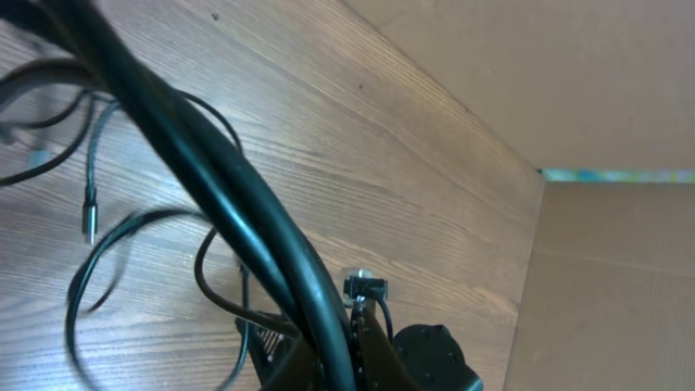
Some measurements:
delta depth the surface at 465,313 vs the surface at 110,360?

By about 431 millimetres.

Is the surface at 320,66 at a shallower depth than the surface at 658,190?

yes

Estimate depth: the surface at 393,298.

Around 690 millimetres.

